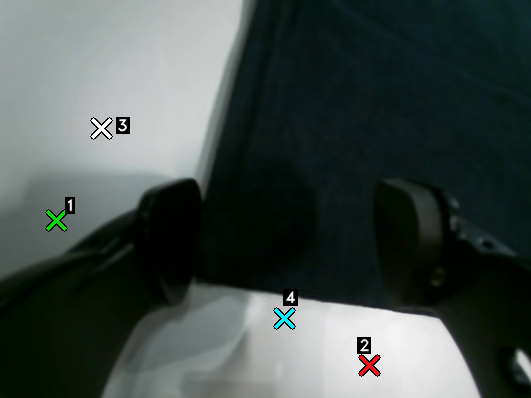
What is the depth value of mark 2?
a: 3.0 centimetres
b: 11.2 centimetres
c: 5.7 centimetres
b
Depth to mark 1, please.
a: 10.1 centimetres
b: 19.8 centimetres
a
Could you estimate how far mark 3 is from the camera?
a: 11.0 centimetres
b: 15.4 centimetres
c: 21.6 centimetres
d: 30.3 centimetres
a
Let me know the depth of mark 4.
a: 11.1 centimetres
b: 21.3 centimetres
a
